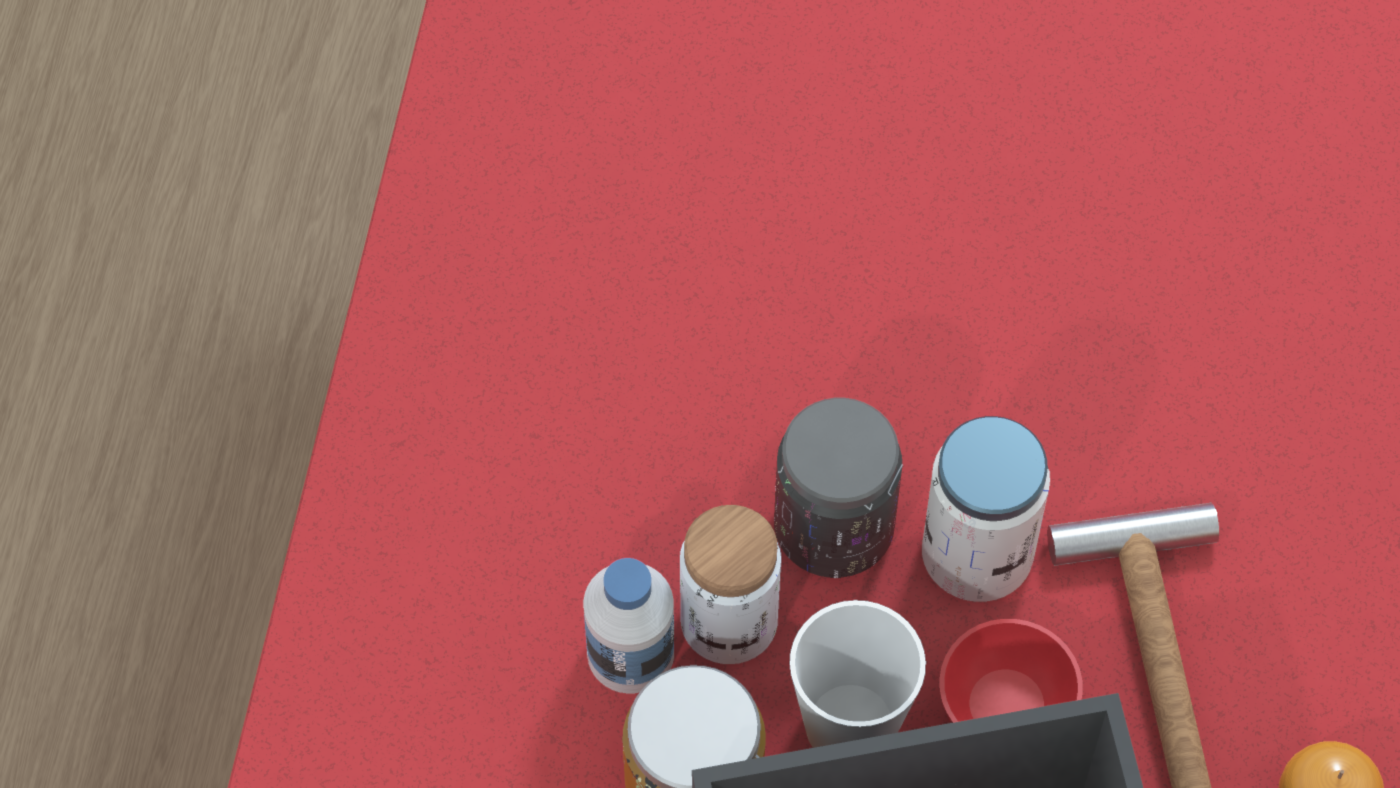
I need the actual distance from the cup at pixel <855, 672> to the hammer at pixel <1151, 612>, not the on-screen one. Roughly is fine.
The direct distance between the cup at pixel <855, 672> and the hammer at pixel <1151, 612> works out to 20 cm.
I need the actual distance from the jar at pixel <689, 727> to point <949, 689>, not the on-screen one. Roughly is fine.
The direct distance between the jar at pixel <689, 727> and point <949, 689> works out to 19 cm.
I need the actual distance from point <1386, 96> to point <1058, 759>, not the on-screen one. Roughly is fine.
The direct distance between point <1386, 96> and point <1058, 759> works out to 61 cm.
